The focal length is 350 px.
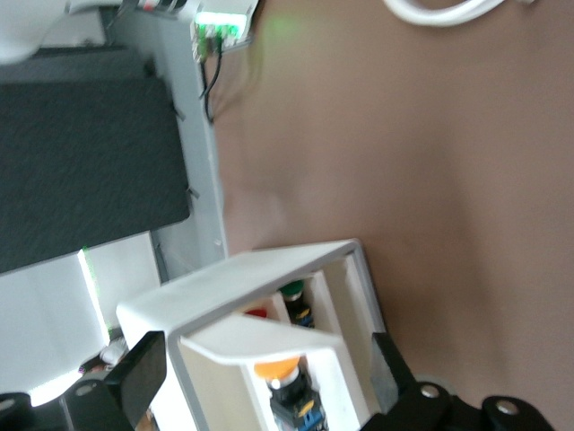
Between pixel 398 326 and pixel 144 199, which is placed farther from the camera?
pixel 144 199

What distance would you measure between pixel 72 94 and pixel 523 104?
2704 mm

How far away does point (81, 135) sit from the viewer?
2393 millimetres

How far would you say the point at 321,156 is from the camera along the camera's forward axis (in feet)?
1.708

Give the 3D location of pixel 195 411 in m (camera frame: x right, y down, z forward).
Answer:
(-0.093, 0.191, 0.343)

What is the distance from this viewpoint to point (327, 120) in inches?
19.29

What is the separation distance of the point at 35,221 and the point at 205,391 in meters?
2.564

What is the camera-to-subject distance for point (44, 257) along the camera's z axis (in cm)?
241.2

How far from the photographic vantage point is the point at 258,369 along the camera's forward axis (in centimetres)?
28.2

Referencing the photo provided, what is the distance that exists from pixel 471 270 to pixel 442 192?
0.092 metres

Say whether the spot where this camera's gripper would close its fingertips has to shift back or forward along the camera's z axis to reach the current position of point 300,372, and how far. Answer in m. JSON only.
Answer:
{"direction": "forward", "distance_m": 0.113}

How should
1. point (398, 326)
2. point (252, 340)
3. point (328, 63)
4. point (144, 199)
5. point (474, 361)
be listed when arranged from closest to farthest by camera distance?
point (252, 340), point (474, 361), point (328, 63), point (398, 326), point (144, 199)

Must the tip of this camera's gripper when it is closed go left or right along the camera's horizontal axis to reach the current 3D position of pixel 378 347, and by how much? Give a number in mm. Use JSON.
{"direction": "right", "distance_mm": 45}

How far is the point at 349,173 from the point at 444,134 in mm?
148

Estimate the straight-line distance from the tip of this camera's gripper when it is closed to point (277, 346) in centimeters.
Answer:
10.0

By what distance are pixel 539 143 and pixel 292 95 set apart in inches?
13.37

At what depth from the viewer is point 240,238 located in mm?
805

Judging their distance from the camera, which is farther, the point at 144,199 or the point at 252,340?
the point at 144,199

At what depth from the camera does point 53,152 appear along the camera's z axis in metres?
2.311

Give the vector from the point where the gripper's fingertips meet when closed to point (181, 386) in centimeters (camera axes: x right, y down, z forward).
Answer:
(-9.5, 10.1, 17.3)

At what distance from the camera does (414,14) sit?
0.330 m

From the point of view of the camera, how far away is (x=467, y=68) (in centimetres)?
32.8

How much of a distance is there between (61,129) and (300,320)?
2504mm

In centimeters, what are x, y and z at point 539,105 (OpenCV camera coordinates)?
(21.2, -9.6, 29.2)

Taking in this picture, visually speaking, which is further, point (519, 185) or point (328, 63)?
point (328, 63)

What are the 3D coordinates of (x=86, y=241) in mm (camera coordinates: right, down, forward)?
(-1513, 169, 2571)

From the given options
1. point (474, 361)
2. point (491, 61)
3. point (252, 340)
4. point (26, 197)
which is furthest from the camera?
point (26, 197)
